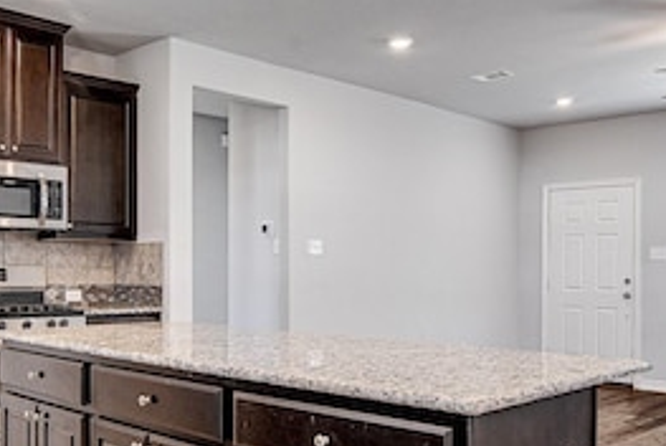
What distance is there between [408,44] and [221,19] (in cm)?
131

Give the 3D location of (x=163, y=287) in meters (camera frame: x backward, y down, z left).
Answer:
(-5.04, 0.44, 1.12)

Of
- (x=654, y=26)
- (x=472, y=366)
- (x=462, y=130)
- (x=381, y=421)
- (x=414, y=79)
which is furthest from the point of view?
(x=462, y=130)

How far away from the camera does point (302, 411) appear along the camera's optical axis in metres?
1.87

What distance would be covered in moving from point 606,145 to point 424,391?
6.76m

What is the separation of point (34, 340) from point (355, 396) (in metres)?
1.59

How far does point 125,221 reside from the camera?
17.1ft

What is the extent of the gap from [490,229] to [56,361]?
5809mm

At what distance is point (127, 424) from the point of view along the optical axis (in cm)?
241

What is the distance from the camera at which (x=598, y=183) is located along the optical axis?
308 inches

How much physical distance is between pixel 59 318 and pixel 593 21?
368 cm

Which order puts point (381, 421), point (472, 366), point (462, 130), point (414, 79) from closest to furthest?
point (381, 421) → point (472, 366) → point (414, 79) → point (462, 130)

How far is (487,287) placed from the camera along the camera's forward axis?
7.83m

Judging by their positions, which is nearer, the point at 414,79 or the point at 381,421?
the point at 381,421

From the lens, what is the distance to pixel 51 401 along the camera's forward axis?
2758 mm

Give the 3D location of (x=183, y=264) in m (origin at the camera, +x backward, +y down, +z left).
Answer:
(-5.07, 0.29, 0.99)

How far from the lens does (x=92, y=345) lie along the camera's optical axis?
2589mm

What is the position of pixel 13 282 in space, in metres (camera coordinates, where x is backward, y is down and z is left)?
(-4.91, 0.40, 2.06)

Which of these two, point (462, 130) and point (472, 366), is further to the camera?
point (462, 130)

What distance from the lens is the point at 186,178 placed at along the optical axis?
5.13 meters

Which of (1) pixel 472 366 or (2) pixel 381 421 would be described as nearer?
(2) pixel 381 421

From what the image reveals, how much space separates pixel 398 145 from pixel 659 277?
2.85 meters

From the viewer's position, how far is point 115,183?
517cm
